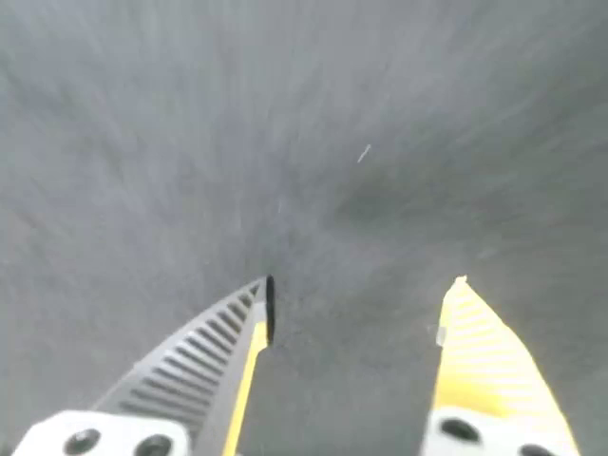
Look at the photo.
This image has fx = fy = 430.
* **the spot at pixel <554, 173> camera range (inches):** 5.8
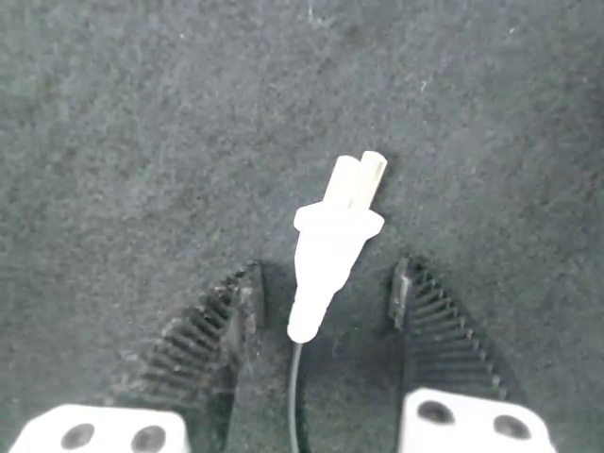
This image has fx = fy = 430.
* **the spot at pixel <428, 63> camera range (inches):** 4.1
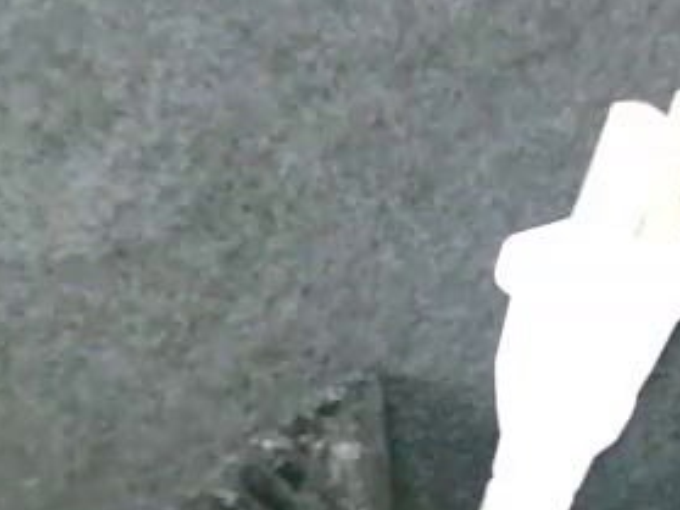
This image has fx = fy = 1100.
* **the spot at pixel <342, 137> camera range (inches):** 4.5
